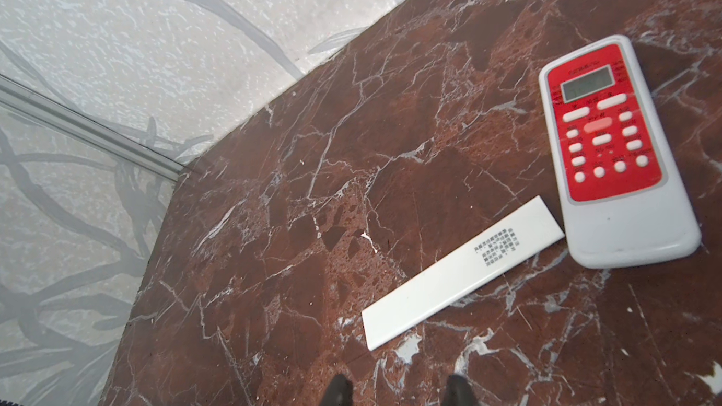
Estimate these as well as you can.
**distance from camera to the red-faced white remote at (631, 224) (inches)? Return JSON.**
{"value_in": 6.8}

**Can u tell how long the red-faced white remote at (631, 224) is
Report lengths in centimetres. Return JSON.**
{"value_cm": 13.2}

